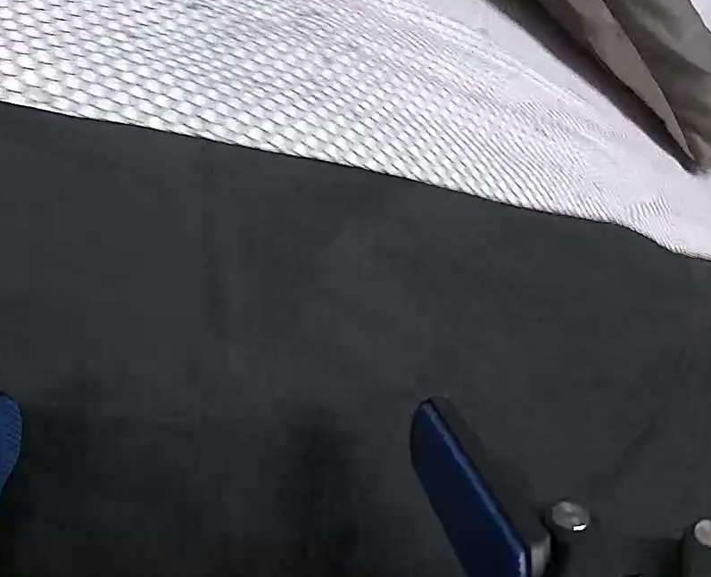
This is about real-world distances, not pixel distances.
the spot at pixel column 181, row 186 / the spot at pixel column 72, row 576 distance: 12.5 centimetres
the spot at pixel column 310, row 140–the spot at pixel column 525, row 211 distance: 12.2 centimetres
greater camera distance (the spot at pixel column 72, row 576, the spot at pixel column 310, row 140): the spot at pixel column 310, row 140
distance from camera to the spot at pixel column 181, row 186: 17.6 centimetres
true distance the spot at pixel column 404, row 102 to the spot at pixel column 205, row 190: 18.1 centimetres
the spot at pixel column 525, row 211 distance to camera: 28.9 centimetres
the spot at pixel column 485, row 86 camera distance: 40.3 centimetres
